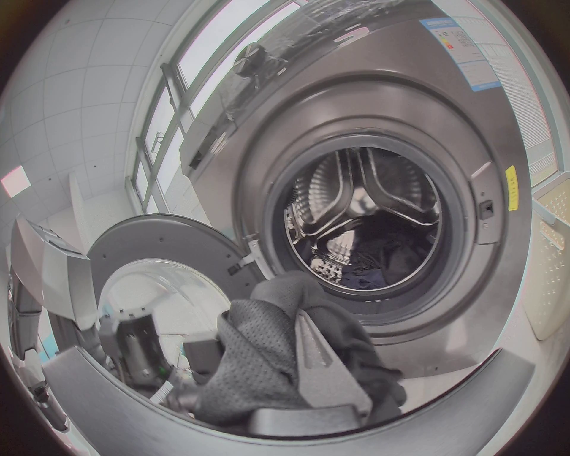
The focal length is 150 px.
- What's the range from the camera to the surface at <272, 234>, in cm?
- Estimated at 27.5 centimetres.
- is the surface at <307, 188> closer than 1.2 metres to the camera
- yes
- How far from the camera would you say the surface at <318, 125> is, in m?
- 0.171 metres, roughly.
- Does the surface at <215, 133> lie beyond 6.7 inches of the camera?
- yes
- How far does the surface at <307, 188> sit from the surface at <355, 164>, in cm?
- It comes to 18.4 centimetres.
